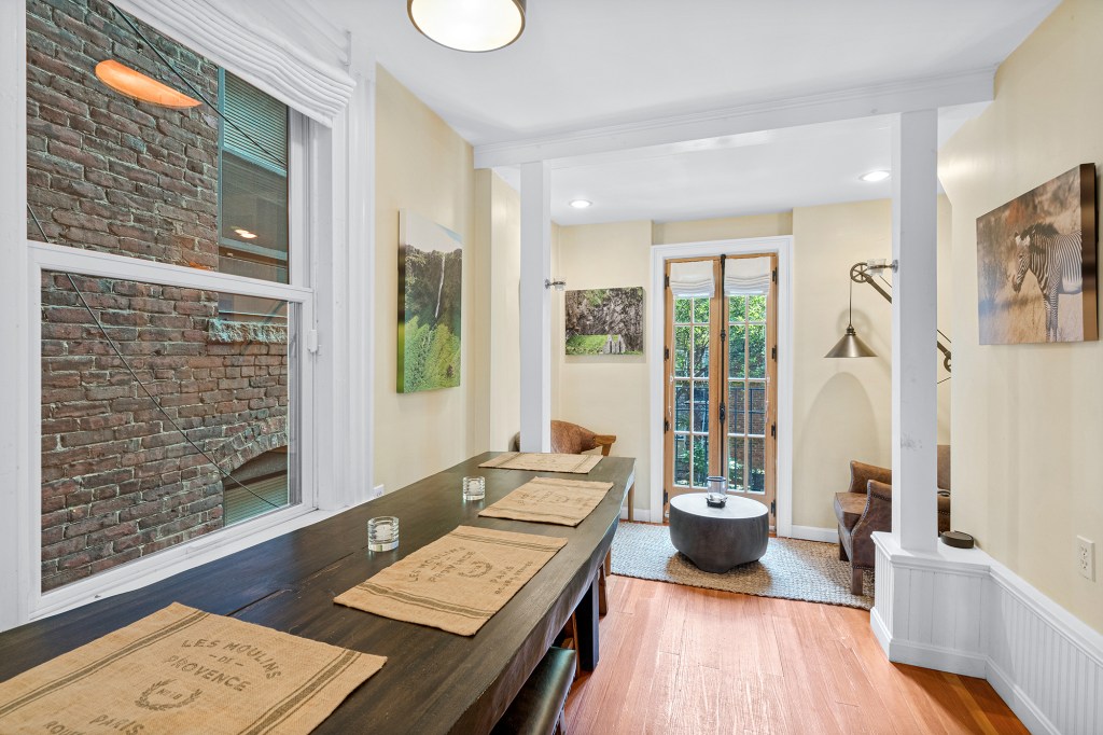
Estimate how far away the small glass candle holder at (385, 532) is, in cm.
120.6
